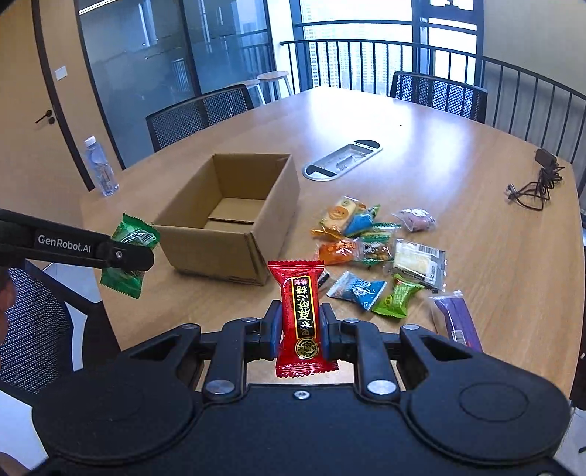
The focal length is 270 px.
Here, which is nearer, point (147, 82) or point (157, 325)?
point (157, 325)

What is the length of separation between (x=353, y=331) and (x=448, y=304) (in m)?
0.246

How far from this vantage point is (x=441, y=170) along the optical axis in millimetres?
550

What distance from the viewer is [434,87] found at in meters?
0.946

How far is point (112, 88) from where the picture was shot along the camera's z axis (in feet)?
4.939

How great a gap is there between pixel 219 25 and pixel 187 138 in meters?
1.778

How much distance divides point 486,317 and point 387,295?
5.62 inches

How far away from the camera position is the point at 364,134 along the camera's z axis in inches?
28.40

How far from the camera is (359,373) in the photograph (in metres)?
0.063

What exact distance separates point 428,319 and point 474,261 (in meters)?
0.139

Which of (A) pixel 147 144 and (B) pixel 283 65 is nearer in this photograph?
(A) pixel 147 144

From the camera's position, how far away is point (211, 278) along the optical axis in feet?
1.292

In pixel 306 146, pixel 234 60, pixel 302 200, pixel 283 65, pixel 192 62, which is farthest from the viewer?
pixel 283 65

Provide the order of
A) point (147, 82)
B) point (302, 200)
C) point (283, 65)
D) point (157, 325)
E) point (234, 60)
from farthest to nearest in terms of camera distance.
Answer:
point (283, 65) > point (234, 60) > point (147, 82) > point (302, 200) > point (157, 325)

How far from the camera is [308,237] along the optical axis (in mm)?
437

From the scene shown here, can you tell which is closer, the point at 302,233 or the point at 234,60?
the point at 302,233

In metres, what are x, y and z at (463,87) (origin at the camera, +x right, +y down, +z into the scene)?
(0.695, -0.625, 0.851)

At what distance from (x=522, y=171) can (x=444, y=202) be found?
0.339m

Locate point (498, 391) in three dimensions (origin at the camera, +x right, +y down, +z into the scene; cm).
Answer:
(4.8, 3.6, 4.4)

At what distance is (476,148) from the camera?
625 mm

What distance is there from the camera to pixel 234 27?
1.915 m

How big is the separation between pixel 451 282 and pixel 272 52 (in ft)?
8.867

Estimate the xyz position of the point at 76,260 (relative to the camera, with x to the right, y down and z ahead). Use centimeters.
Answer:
(-10.8, 1.1, 10.6)
